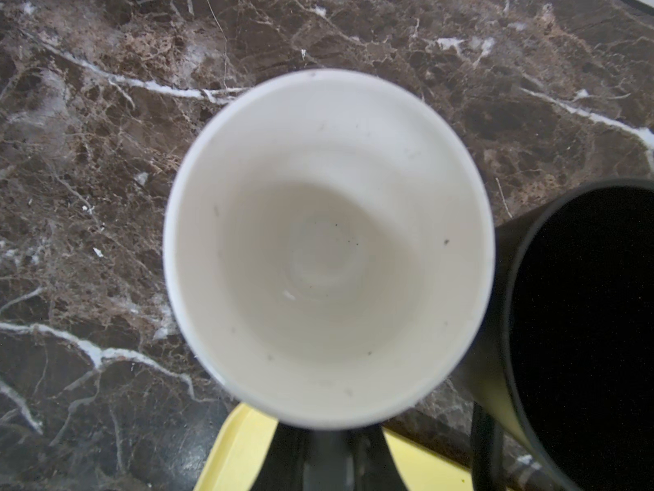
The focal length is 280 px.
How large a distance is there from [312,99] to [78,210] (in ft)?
0.597

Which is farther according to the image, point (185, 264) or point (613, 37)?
point (613, 37)

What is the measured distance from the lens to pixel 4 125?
177 mm

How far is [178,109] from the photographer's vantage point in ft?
0.601

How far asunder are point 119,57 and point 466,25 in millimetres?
247

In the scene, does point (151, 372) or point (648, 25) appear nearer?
point (151, 372)

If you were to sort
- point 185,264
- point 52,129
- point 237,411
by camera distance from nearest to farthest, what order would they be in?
1. point 185,264
2. point 237,411
3. point 52,129

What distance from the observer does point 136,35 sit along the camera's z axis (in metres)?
0.188

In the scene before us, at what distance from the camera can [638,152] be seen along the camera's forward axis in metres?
0.196

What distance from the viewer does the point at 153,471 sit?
0.518 ft

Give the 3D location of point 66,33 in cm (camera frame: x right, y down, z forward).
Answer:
(-17.7, -13.5, 18.5)

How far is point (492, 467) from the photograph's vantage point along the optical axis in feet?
0.395

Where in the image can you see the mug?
(328, 246)

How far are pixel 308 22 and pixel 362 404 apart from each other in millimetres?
227

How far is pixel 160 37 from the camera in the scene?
18.8 centimetres

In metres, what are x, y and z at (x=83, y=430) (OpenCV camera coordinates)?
(-0.139, 0.099, 0.159)

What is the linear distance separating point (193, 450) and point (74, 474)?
0.215ft

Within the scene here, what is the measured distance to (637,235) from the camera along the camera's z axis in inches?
3.87
